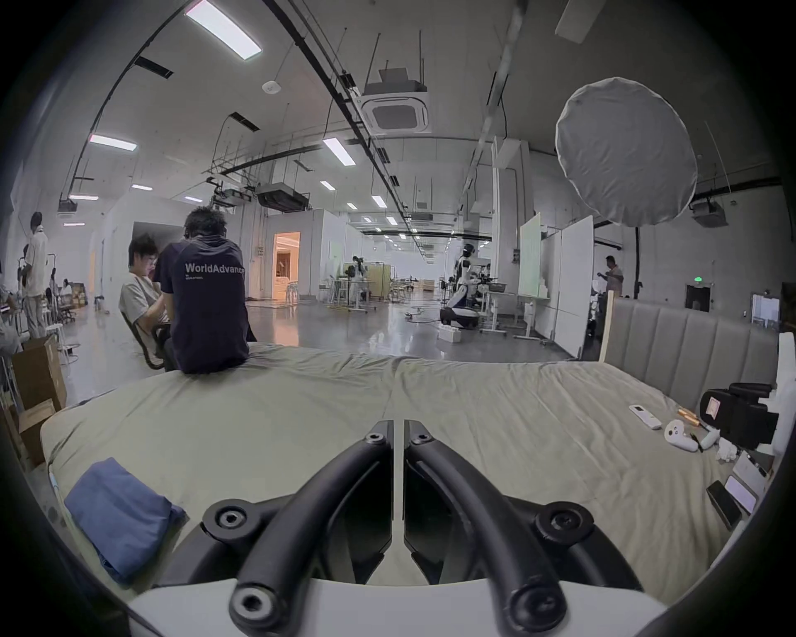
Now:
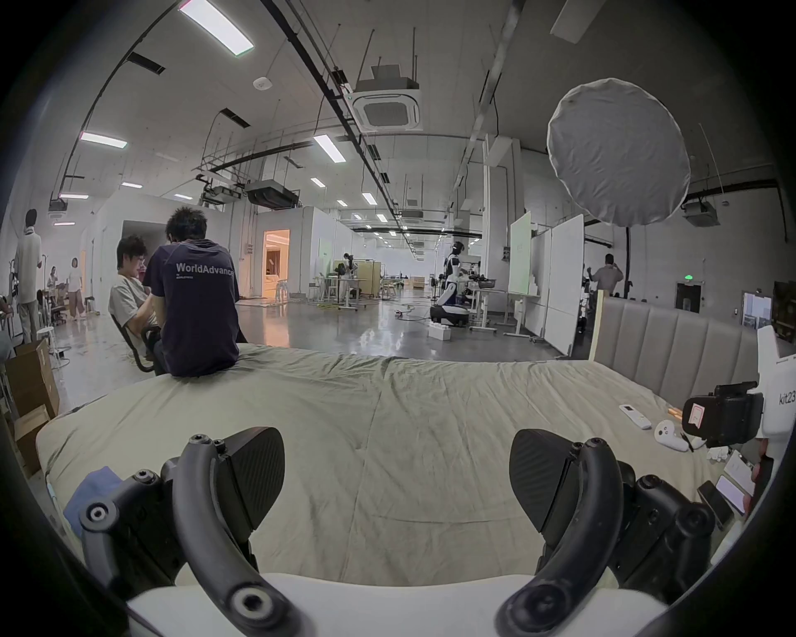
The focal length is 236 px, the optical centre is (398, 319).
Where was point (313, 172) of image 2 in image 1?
[322, 175]
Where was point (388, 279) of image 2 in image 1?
[398, 281]
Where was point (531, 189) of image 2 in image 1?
[540, 191]
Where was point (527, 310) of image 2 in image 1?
[537, 312]
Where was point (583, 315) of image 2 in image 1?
[593, 318]
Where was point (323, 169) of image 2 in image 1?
[332, 172]
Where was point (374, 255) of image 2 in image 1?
[384, 258]
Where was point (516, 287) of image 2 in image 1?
[526, 289]
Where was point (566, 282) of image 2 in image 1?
[577, 284]
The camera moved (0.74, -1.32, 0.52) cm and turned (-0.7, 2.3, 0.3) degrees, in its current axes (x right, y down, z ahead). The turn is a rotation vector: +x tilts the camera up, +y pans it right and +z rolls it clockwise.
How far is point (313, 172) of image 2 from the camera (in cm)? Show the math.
In image 1: (322, 175)
Lens distortion: too large to triangulate
Depth by eye ≈ 604.7 cm
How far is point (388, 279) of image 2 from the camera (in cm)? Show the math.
In image 1: (398, 281)
Lens distortion: small
With the camera's turn undone = (398, 281) rotated by (0.7, -2.3, -0.3) degrees = (388, 278)
Disparity in y = 278 - 279 = -1 px, too small to triangulate
Depth by eye ≈ 675.6 cm
